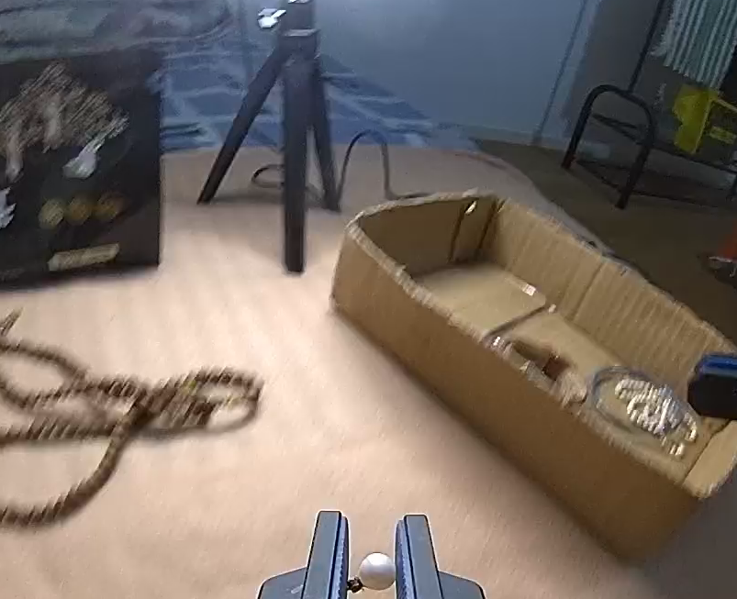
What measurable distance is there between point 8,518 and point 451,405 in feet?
0.79

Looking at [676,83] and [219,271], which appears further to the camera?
[676,83]

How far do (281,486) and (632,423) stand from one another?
0.23m

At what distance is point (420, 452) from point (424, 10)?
1.78 metres

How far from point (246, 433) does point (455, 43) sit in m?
1.87

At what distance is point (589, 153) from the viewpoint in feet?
7.50

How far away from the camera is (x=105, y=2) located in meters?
0.89

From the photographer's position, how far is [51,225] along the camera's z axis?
329 millimetres

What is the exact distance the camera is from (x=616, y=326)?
1.289 feet

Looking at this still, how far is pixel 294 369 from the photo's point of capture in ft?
1.04

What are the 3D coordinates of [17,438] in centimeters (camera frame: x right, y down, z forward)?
(-17.3, 6.2, 23.4)

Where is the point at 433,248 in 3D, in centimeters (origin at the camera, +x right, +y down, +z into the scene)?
(4.9, -3.9, 42.5)

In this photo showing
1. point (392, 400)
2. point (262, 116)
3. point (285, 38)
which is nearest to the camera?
point (392, 400)

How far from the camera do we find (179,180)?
1.672 feet

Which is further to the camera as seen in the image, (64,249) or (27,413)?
(64,249)

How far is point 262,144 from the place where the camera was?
65.8cm

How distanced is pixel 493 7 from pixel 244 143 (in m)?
1.54

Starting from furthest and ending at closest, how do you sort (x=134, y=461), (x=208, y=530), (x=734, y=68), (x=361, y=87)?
(x=734, y=68)
(x=361, y=87)
(x=134, y=461)
(x=208, y=530)

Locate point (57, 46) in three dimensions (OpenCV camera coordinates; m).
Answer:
(-0.582, -0.508, 0.887)

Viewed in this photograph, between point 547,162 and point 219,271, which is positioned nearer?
point 219,271

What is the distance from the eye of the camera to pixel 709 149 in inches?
77.58

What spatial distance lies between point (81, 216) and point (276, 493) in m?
0.23

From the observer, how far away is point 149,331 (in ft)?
1.05
